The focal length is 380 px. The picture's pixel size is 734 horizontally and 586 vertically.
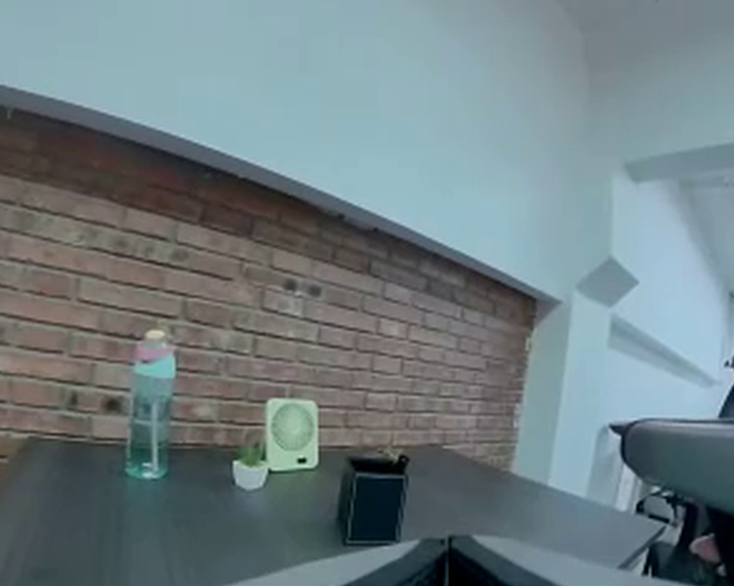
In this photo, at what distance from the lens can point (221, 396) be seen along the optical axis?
36.97 inches

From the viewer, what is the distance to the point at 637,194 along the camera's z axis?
160.6 cm

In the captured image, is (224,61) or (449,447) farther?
(449,447)

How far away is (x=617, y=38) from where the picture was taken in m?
1.682

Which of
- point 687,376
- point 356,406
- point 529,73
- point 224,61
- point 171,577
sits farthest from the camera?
point 687,376

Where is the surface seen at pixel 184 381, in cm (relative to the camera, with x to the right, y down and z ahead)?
(-45.1, 20.4, 89.7)

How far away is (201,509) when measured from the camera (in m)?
0.566

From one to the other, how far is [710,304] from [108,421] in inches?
205.14

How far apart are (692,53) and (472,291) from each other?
5.409 ft

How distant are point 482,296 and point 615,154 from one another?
3.312 ft

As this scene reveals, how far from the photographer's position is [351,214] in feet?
3.572

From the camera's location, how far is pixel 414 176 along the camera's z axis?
1.130 metres

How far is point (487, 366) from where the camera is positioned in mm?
1452

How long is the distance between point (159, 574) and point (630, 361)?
2.847 metres

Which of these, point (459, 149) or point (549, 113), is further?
point (549, 113)

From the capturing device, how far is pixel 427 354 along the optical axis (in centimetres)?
129.4

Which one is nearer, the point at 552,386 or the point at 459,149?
the point at 459,149

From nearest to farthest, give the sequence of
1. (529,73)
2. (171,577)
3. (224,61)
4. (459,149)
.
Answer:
(171,577) < (224,61) < (459,149) < (529,73)

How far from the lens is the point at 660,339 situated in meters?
2.225

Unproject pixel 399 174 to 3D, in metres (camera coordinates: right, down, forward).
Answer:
(0.087, -0.348, 1.101)

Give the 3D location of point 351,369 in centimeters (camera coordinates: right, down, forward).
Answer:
(-4.9, 22.9, 113.8)

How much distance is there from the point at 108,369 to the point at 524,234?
139.9cm

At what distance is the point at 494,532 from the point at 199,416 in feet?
2.429
